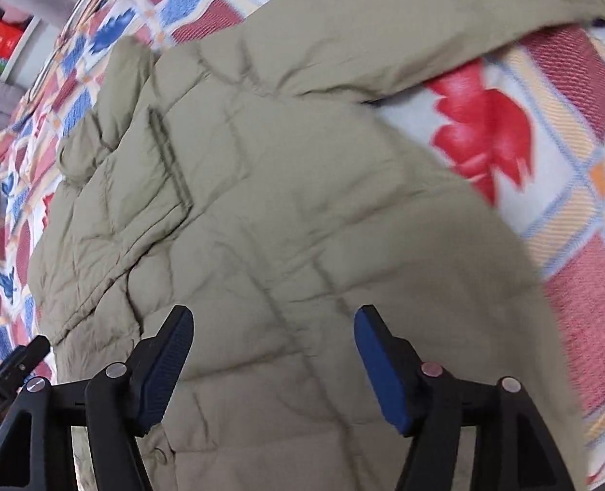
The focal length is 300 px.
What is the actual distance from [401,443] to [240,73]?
0.914ft

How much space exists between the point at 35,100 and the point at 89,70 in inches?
14.92

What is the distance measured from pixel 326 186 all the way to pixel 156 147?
166 millimetres

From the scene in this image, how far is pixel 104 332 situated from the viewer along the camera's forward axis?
0.804 feet

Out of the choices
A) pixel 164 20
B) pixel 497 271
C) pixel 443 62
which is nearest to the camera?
pixel 497 271

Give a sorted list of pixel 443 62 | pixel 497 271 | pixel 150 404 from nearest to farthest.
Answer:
pixel 150 404 → pixel 497 271 → pixel 443 62

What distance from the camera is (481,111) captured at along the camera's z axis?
13.9cm

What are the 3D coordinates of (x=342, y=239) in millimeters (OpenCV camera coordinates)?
(21, -3, 158)

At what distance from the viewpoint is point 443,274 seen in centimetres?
13.1

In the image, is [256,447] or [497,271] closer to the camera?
[497,271]

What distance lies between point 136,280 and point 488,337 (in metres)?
0.263

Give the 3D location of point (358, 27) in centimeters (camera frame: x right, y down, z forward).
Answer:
(4.2, -14.4, 15.7)

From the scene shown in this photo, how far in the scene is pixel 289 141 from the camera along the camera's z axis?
0.178 m

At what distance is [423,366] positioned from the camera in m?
0.077

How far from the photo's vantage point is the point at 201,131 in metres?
0.221

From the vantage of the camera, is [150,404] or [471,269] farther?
[471,269]

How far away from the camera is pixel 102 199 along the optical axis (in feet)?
0.863

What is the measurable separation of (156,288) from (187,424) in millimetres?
112

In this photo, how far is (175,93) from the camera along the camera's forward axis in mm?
243

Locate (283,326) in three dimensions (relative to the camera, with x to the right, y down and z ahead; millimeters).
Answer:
(-10, 46, 166)

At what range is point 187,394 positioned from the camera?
18.3 centimetres

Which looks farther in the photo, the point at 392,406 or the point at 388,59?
the point at 388,59

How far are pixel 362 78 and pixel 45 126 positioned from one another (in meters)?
0.646
